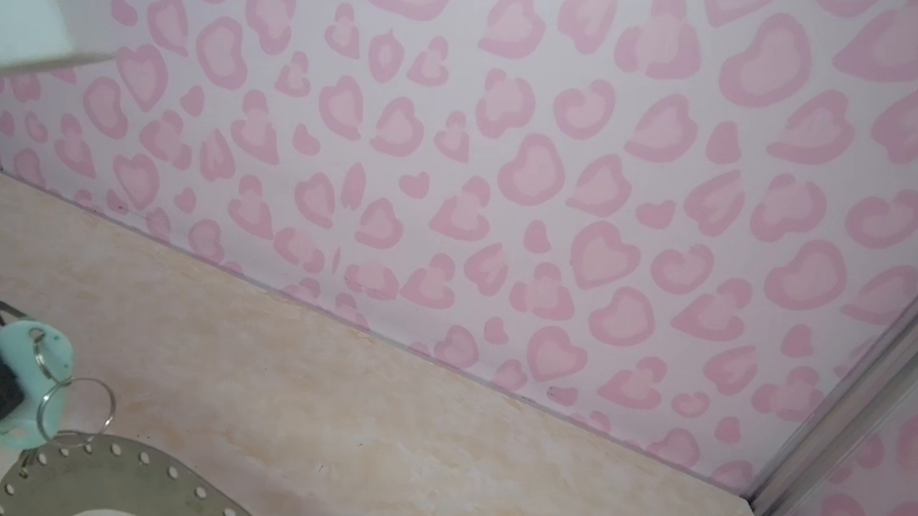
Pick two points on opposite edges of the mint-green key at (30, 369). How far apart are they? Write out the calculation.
Real size ≈ 4.4 cm
Edge pixels: (26, 449), (34, 320)
Size in the image = √((34 - 26)² + (449 - 320)²) = 129 px
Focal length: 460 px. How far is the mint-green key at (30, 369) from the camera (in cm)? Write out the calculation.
Distance from the camera = focal length × real size / size in the image = 460 × 4.4 / 129 = 15.7 cm
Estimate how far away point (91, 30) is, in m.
0.116
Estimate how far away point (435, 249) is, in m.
0.569
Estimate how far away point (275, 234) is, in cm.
61.7
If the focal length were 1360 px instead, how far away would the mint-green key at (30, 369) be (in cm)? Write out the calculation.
Distance from the camera = focal length × real size / size in the image = 1360 × 4.4 / 129 = 46.4 cm
